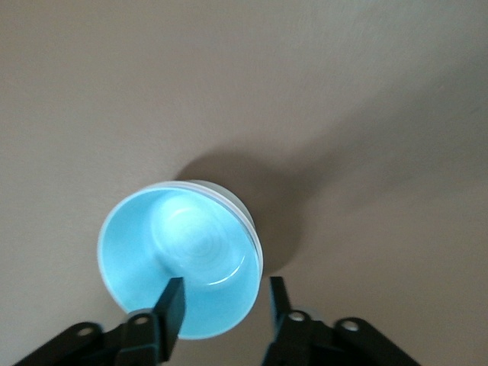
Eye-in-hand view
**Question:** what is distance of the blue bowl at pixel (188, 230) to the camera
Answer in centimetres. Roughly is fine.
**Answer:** 24 centimetres

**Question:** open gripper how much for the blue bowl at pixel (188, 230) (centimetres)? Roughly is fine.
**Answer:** 11 centimetres

